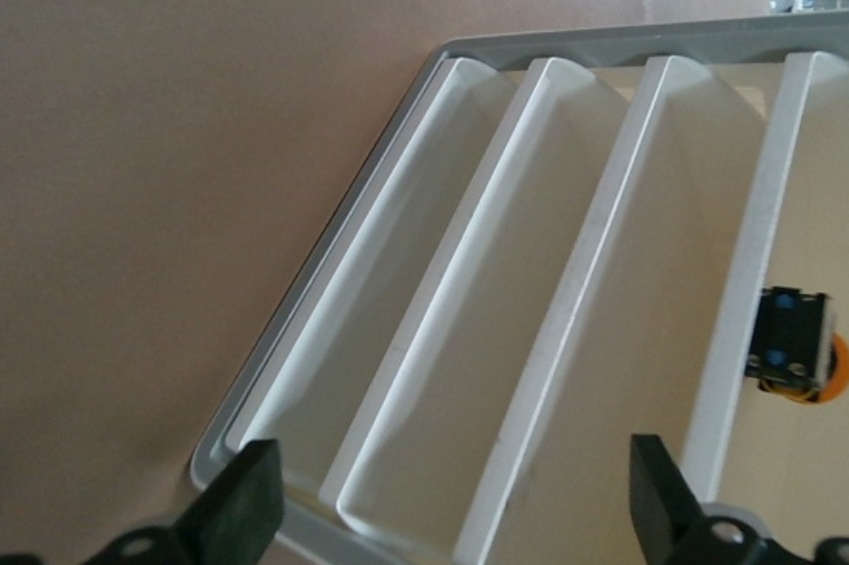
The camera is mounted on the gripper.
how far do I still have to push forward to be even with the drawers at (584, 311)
Estimated 9 centimeters.
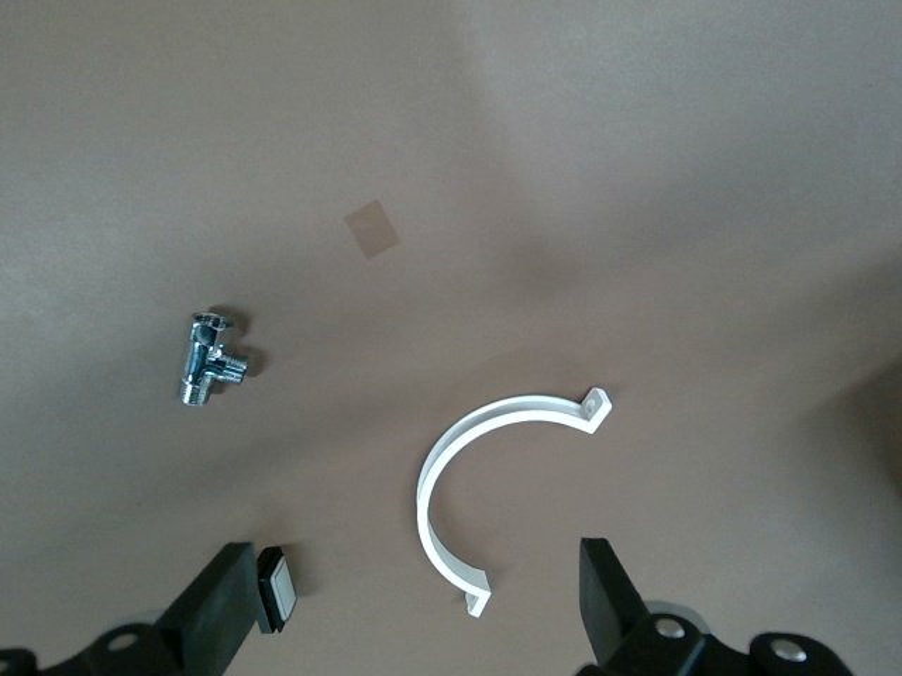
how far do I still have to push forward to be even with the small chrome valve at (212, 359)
Estimated 18 centimeters.
